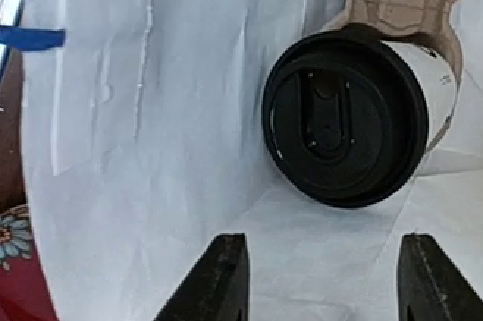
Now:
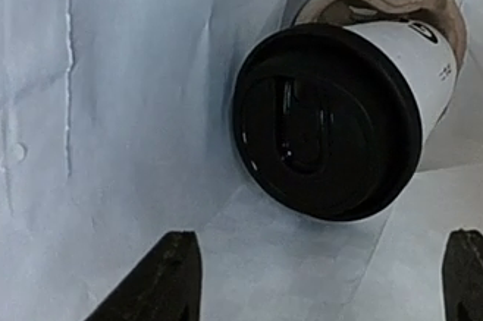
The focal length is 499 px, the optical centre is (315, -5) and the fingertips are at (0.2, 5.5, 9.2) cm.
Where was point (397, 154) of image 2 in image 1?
[407, 136]
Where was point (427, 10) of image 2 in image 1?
[425, 34]
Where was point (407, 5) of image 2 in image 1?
[407, 27]
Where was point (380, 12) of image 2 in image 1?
[385, 35]
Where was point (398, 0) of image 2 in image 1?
[400, 23]
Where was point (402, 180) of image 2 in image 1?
[412, 163]
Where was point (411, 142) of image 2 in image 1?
[418, 127]
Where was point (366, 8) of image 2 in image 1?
[372, 30]
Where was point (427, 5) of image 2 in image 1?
[425, 28]
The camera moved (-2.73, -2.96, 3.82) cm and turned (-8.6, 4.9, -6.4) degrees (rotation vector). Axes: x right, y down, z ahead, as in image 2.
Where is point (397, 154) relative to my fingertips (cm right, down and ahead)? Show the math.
Same point in image 1: (407, 136)
Lens distortion: small
With the camera's turn undone = (407, 136) rotated by (8.6, -4.9, 6.4) degrees = (350, 63)
Disparity in y = 63 − 154 = -91 px
Pixels from centre = 63 − (-5) = 68 px
Depth = (focal length × move down − pixels from centre × move ahead) ÷ disparity = (499 × (-2.96) − 68 × 3.82) ÷ (-91) = (-1477.04 − 259.76) ÷ (-91) = -1736.8 ÷ (-91) = 19.1 cm
Right of the camera ≈ 3.3 cm
Down from the camera ≈ 6.4 cm
From the fingertips = (right, down, depth) − fingertips = (3.3, 6.4, 19.1) − (0.2, 5.5, 9.2) = (3.1, 0.9, 9.9) cm
Between the fingers? no
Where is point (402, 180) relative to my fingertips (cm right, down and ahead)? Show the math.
Same point in image 1: (412, 163)
Lens distortion: large, but it has little effect on this depth
With the camera's turn undone = (412, 163) rotated by (8.6, -4.9, 6.4) degrees = (351, 89)
Disparity in y = 89 − 180 = -91 px
Pixels from centre = 89 − (-5) = 94 px
Depth = (focal length × move down − pixels from centre × move ahead) ÷ disparity = (499 × (-2.96) − 94 × 3.82) ÷ (-91) = (-1477.04 − 359.08) ÷ (-91) = -1836.12 ÷ (-91) = 20.2 cm
Right of the camera ≈ 3.7 cm
Down from the camera ≈ 8.0 cm
From the fingertips = (right, down, depth) − fingertips = (3.7, 8.0, 20.2) − (0.2, 5.5, 9.2) = (3.5, 2.5, 11.0) cm
Between the fingers? no
